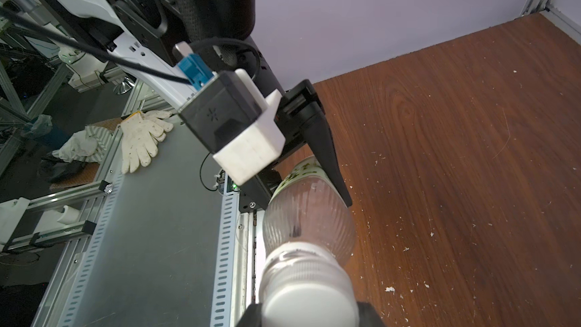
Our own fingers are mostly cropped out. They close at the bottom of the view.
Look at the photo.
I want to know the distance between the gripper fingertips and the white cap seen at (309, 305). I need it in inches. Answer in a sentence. From the end effector fingertips to the white cap seen at (309, 305) it is 0.6 inches.
